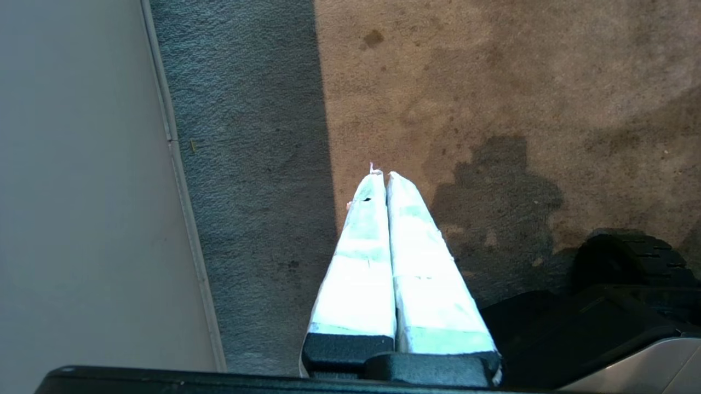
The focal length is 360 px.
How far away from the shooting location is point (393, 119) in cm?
45.5

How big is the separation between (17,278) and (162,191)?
143 mm

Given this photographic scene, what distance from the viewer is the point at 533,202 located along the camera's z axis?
1.569 ft

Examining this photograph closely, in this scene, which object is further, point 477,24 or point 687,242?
point 687,242

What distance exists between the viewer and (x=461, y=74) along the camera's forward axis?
1.434 ft

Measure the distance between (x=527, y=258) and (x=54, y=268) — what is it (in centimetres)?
51.7

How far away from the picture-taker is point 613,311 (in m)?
0.293

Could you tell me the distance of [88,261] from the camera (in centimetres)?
19.7

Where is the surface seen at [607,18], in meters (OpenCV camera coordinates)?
(0.302, -0.218, 0.413)

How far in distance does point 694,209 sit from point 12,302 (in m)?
0.687

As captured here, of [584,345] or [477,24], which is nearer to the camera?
[584,345]

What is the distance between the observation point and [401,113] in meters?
0.453

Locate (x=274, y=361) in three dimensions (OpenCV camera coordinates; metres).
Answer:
(-0.122, 0.253, 0.565)

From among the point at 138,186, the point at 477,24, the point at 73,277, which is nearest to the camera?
the point at 73,277

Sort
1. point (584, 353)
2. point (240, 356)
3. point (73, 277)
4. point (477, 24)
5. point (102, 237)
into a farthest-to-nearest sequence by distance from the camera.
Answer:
point (240, 356)
point (477, 24)
point (584, 353)
point (102, 237)
point (73, 277)

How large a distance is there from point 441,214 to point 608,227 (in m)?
0.231

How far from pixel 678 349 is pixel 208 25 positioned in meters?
0.553

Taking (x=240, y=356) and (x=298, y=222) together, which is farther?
(x=240, y=356)

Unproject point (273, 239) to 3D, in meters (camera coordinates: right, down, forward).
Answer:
(-0.110, 0.052, 0.506)

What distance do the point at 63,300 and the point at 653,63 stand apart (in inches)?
23.96

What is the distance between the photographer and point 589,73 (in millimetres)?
431

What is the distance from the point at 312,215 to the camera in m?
0.494

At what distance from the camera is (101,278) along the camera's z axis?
0.207 m
